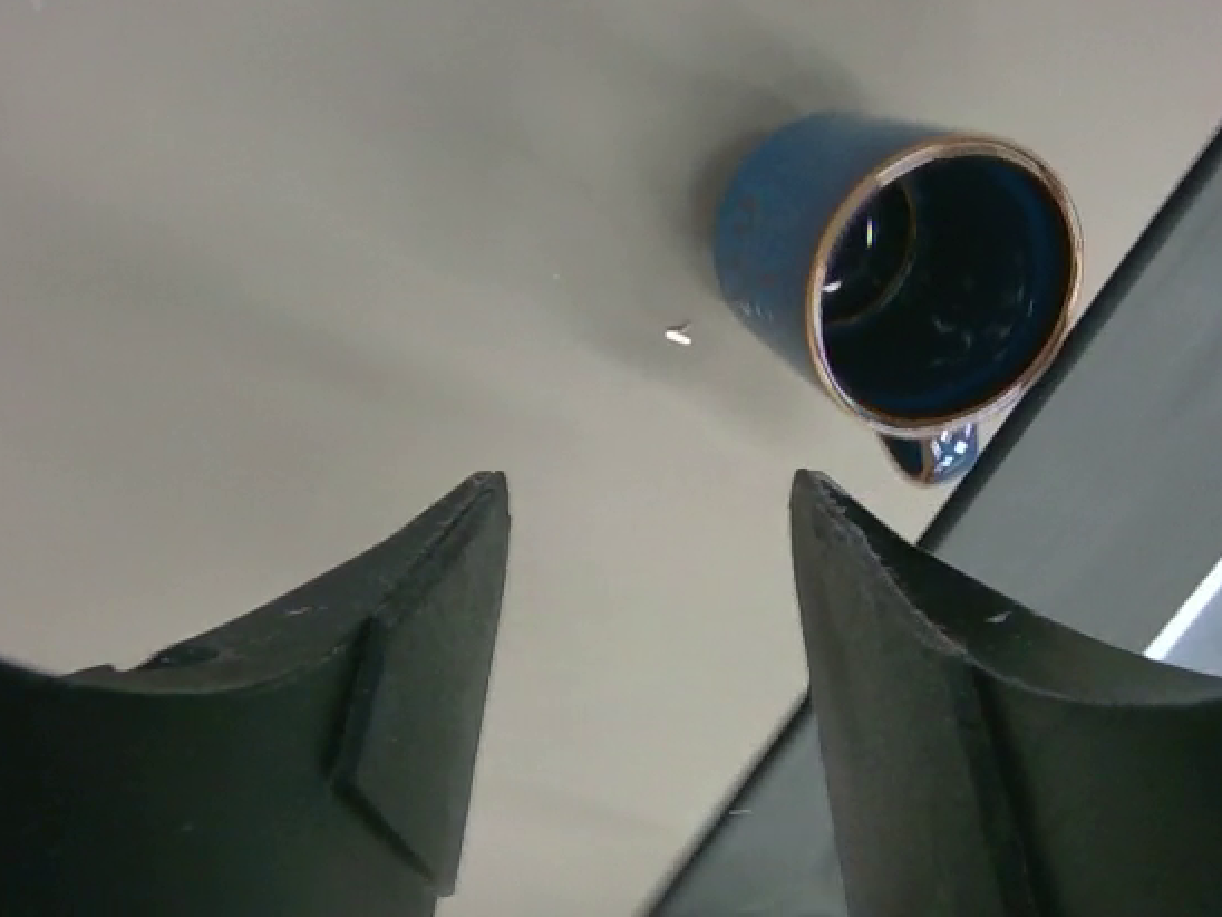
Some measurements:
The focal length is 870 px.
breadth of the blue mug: 61 millimeters
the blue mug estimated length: 87 millimeters
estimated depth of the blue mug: 242 millimeters
